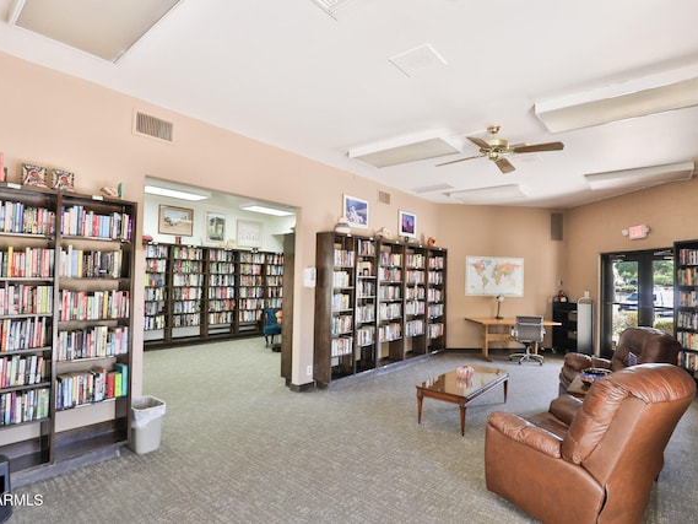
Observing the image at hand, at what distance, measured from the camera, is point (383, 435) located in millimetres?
3918

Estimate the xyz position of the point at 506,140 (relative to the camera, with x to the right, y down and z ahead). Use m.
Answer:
(1.61, -1.25, 4.12)

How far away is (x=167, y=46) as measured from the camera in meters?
2.87

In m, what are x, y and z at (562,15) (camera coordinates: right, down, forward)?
(1.30, -1.50, 2.45)

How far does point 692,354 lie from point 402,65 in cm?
586

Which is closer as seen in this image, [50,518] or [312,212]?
[50,518]

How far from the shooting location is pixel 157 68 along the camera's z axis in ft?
10.4

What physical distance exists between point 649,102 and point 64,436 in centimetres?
555

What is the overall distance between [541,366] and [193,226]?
7589 millimetres

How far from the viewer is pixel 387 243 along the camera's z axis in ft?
22.0

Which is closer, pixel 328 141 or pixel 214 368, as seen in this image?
pixel 328 141

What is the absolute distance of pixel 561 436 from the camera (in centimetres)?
281

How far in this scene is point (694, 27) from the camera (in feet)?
8.37

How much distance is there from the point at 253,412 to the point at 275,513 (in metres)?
1.96

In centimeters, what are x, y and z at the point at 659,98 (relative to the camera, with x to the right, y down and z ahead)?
(252, -132, 326)

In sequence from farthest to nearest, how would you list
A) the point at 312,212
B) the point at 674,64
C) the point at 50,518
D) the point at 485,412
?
1. the point at 312,212
2. the point at 485,412
3. the point at 674,64
4. the point at 50,518

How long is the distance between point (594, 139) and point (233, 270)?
298 inches

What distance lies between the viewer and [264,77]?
3.32 meters

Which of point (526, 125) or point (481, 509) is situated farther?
point (526, 125)

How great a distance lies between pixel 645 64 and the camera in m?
3.00

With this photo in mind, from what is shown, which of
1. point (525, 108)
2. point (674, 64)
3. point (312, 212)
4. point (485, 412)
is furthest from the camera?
point (312, 212)

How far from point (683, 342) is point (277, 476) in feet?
19.8

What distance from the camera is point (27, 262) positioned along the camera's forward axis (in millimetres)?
2906
